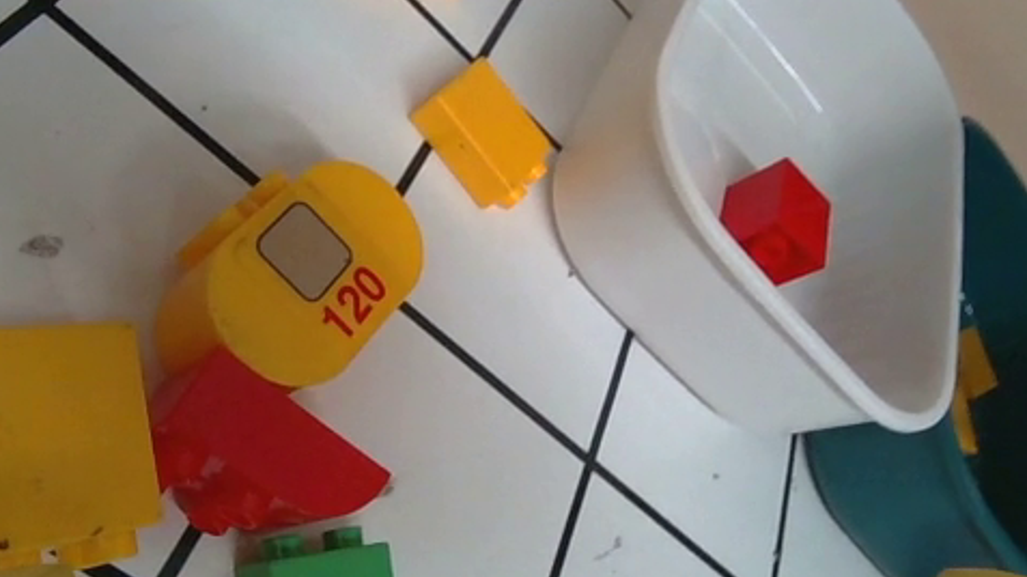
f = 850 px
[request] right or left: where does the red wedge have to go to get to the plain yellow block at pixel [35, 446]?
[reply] left
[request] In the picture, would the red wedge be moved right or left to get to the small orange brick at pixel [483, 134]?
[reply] right
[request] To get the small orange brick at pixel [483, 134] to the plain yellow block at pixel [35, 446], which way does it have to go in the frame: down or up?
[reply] down
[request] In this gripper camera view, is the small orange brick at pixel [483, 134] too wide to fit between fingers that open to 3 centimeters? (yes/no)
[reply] yes
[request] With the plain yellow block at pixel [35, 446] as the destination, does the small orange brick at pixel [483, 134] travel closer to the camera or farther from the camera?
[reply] closer
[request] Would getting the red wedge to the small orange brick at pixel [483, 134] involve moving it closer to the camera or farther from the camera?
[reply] farther
